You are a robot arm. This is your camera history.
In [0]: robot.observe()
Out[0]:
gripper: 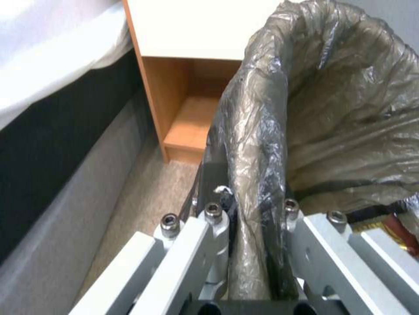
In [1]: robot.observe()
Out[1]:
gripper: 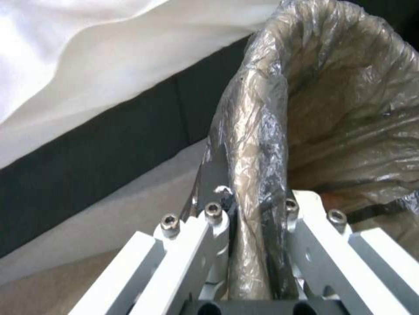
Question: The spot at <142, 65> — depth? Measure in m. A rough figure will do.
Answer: Approximately 0.26 m.

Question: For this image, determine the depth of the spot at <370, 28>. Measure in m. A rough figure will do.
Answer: Looks like 0.17 m.

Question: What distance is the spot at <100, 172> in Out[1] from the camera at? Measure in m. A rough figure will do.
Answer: Estimated at 0.32 m.

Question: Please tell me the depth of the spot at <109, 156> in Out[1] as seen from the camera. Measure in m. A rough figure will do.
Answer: That's 0.32 m.

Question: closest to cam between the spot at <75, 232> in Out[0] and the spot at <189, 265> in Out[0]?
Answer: The spot at <189, 265> in Out[0] is the nearer one.

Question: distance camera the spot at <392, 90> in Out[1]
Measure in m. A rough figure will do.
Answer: Close to 0.19 m.

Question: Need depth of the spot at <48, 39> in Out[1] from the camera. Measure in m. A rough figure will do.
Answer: 0.19 m or so.

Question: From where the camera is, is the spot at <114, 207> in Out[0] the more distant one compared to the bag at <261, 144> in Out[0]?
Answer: Yes.

